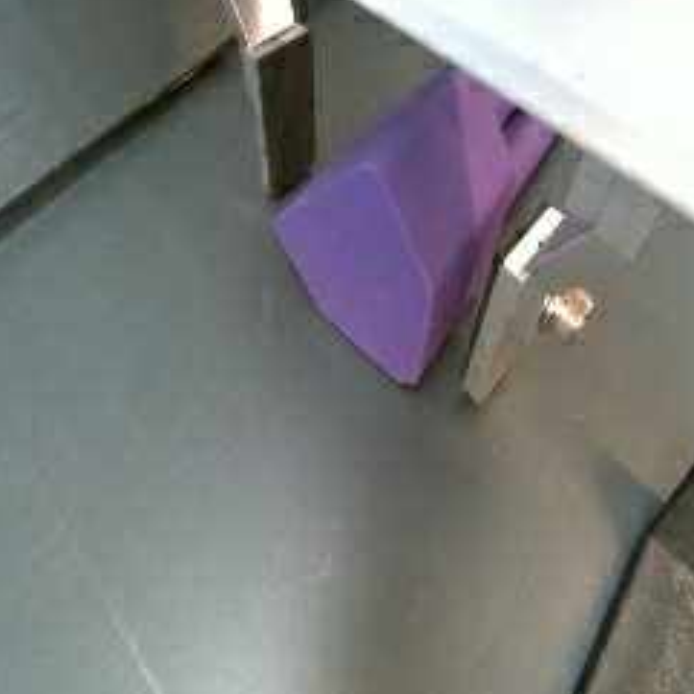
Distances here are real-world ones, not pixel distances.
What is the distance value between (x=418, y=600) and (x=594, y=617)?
1.71 inches

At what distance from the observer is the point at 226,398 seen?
0.14 m

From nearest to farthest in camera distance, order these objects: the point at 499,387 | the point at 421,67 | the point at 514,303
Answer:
the point at 514,303
the point at 499,387
the point at 421,67

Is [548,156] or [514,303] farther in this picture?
[548,156]

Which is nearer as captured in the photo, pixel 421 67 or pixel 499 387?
pixel 499 387

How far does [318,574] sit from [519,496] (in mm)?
57

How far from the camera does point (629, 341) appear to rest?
14.2 centimetres

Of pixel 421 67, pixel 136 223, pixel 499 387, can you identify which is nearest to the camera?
pixel 499 387

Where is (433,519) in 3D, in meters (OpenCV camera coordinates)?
(0.023, 0.035, 0.122)

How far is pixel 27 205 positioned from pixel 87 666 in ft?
0.42

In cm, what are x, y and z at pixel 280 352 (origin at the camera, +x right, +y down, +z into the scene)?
(-2.1, 0.1, 14.3)

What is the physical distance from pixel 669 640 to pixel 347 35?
20.7cm

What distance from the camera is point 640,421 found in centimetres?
13.1

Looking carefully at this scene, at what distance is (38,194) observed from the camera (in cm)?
16.9

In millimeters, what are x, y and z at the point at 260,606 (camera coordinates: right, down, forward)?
(-22, 49, 114)

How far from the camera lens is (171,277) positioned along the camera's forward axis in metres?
0.16

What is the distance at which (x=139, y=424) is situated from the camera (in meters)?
0.14

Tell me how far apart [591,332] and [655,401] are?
2.3 cm

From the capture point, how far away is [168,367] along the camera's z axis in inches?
5.60

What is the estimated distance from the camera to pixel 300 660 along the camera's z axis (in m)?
0.11

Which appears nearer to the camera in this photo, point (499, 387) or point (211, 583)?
point (211, 583)

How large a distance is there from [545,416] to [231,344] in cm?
9.8

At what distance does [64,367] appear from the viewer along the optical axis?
5.63 inches
